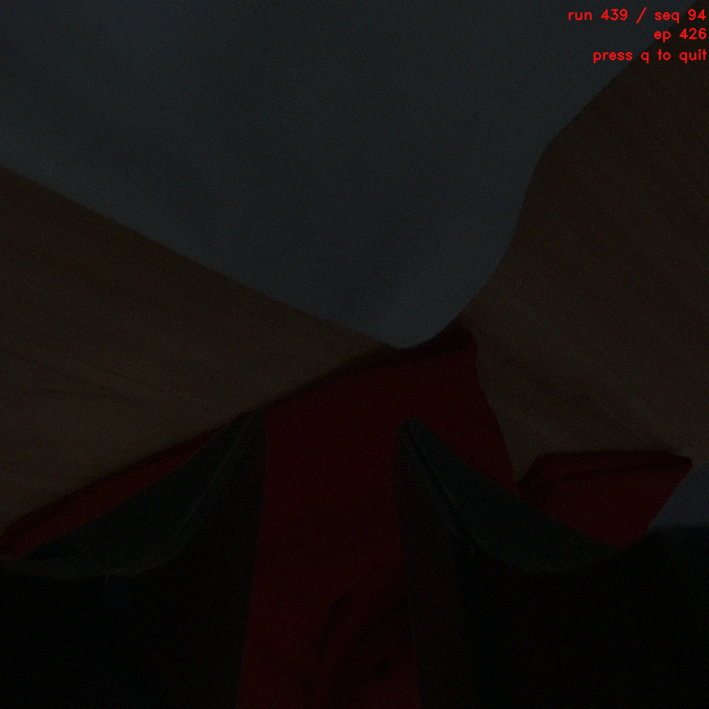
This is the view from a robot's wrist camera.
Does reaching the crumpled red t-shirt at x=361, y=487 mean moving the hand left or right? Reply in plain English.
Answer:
Right, I think.
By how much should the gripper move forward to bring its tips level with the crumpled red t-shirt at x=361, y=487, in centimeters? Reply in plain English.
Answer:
Looks like 3.0 cm.
